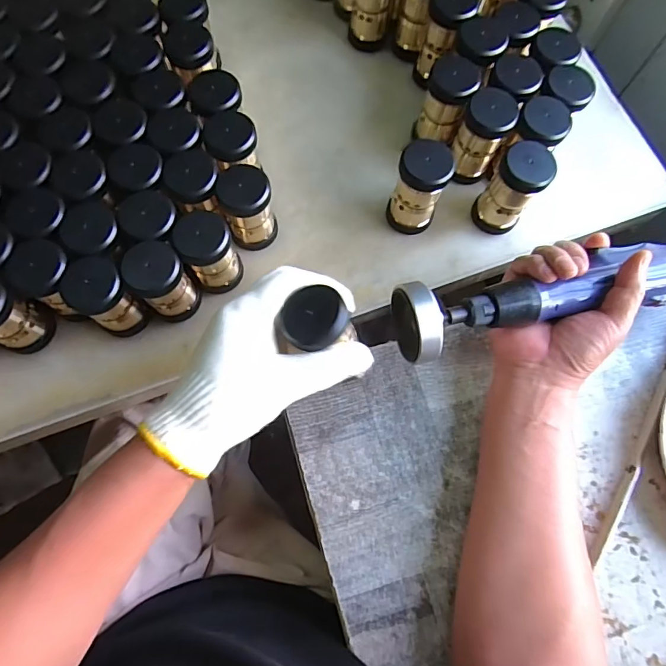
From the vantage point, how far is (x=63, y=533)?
26.4cm

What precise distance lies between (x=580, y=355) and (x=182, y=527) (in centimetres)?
40.6

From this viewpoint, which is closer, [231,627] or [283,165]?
[231,627]

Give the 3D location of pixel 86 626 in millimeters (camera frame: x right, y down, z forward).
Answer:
(-158, 188, 290)

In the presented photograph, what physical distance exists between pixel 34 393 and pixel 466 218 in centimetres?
43.6

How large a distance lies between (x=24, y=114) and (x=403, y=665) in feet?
1.815

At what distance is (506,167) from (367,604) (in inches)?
14.68

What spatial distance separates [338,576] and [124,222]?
1.090 feet

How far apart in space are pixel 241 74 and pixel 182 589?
53.4 centimetres

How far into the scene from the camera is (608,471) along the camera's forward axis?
1.279 ft

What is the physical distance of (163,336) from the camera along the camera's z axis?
1.367 ft

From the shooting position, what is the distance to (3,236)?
0.358 metres

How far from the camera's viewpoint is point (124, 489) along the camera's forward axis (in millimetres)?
271

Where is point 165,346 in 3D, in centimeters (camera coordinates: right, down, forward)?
(-15.3, 1.2, 41.5)

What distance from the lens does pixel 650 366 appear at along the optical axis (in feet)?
1.373

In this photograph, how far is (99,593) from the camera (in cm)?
28.5

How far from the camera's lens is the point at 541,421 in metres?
0.344

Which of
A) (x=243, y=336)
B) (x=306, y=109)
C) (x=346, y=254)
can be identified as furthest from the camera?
(x=306, y=109)

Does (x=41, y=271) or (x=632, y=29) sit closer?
(x=41, y=271)

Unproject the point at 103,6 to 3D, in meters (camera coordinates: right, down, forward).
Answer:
(-0.217, -0.309, 0.428)

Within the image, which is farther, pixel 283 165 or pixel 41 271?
pixel 283 165

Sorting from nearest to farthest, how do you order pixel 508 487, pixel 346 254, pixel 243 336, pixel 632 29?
1. pixel 243 336
2. pixel 508 487
3. pixel 346 254
4. pixel 632 29

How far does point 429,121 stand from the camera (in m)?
0.445
